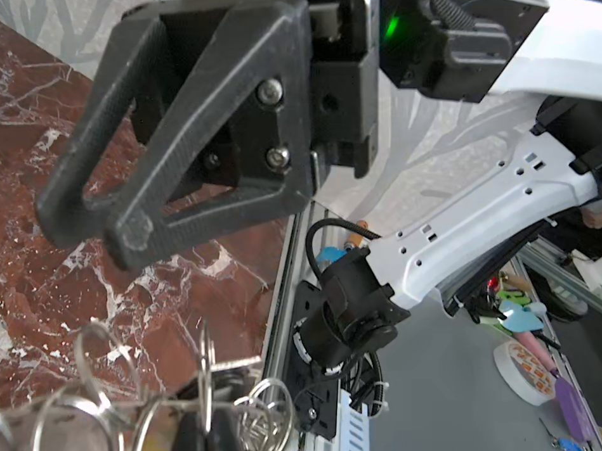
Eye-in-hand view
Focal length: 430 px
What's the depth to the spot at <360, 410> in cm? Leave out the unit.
56.4
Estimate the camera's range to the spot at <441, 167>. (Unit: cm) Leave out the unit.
78.0
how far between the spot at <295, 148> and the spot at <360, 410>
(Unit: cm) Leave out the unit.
48.4
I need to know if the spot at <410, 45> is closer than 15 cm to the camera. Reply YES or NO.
NO
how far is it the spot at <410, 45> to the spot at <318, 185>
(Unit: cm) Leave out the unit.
10.3
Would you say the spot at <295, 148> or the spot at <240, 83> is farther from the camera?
spot at <295, 148>
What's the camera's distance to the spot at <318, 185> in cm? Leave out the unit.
16.2
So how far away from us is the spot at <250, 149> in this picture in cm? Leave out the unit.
14.2
